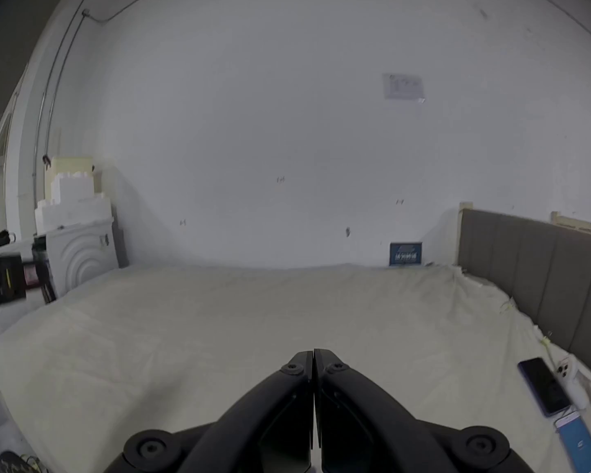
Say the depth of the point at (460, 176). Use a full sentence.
In this image, the depth of the point at (460, 176) is roughly 100.5 cm.
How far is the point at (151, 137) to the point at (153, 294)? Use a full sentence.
From the point at (151, 137) to the point at (153, 294) it is 107.6 cm.
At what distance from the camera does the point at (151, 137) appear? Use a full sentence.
The point at (151, 137) lies at roughly 130.0 cm from the camera.
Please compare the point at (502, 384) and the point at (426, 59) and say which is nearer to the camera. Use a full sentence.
Between the point at (502, 384) and the point at (426, 59), the one closer to the camera is the point at (502, 384).
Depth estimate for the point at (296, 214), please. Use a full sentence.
Measured from the camera, the point at (296, 214) is 121.1 cm away.
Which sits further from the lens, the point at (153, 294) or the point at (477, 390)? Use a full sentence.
Of the point at (477, 390) and the point at (153, 294), the camera is farther from the point at (153, 294).
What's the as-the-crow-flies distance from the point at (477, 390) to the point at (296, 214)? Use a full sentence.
The actual distance between the point at (477, 390) and the point at (296, 214) is close to 106.9 cm.
